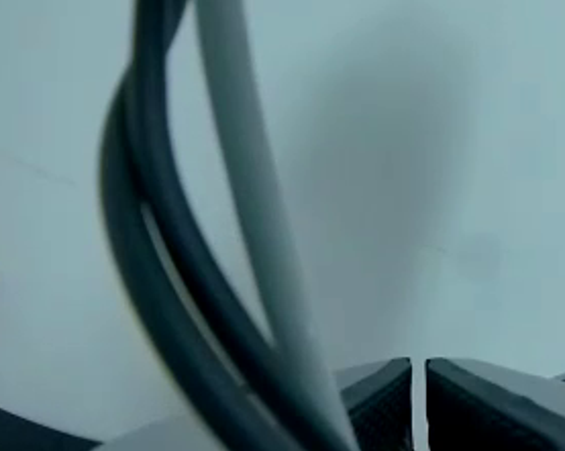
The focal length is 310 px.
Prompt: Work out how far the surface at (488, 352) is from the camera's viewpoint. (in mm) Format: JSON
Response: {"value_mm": 462}

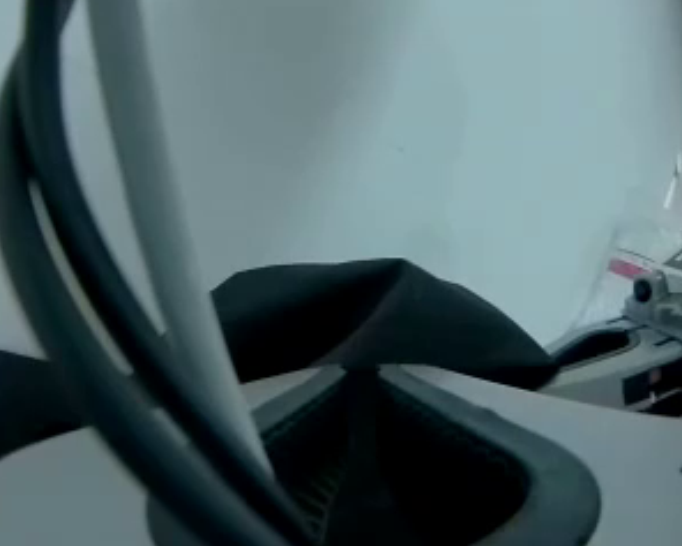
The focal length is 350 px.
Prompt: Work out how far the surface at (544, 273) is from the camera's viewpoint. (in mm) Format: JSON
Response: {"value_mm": 900}

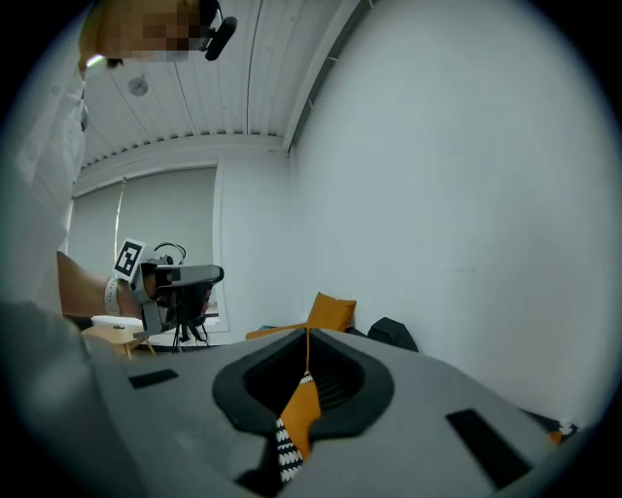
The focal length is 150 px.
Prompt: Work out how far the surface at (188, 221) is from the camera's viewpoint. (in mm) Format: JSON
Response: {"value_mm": 1491}

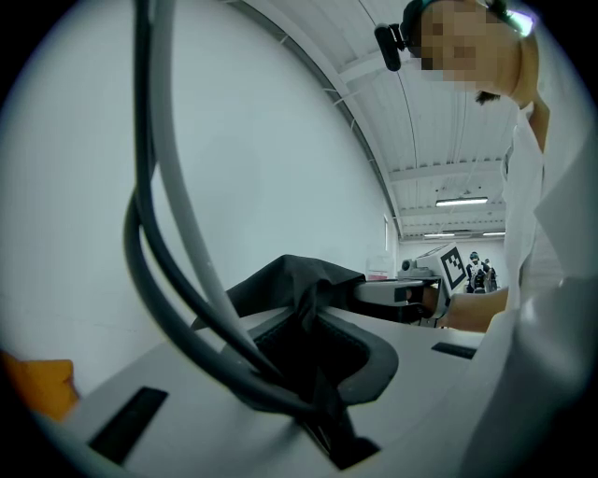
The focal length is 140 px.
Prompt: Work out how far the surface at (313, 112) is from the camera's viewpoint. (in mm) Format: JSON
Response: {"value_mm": 772}

